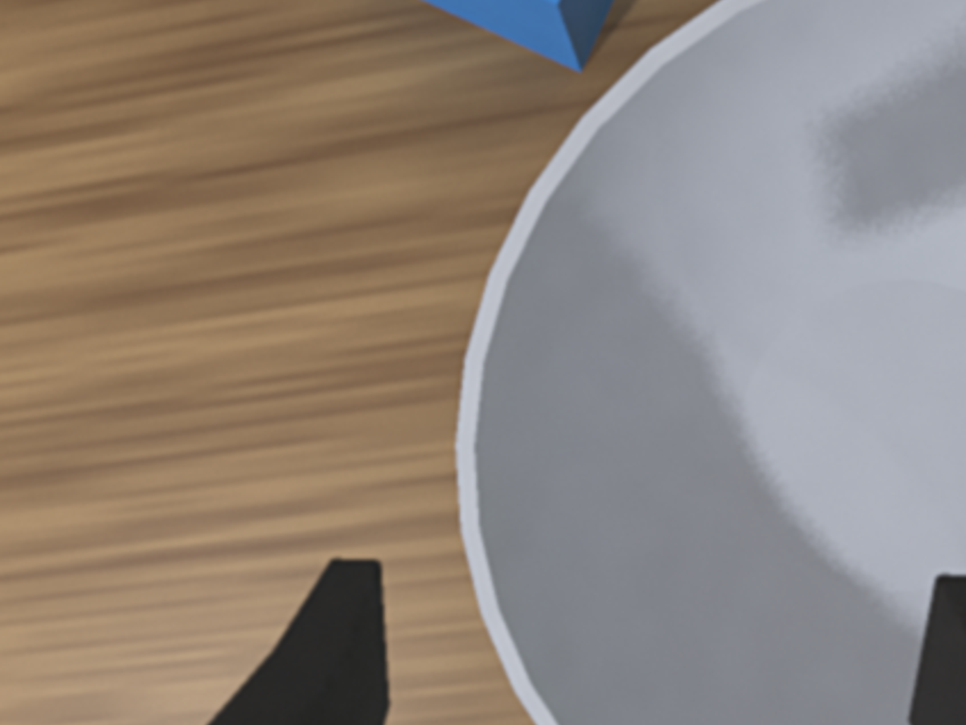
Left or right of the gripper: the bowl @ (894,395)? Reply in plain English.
right

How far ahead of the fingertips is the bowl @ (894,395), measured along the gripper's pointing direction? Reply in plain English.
Estimated 10.4 centimetres.

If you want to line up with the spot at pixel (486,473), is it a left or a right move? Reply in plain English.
That's left.

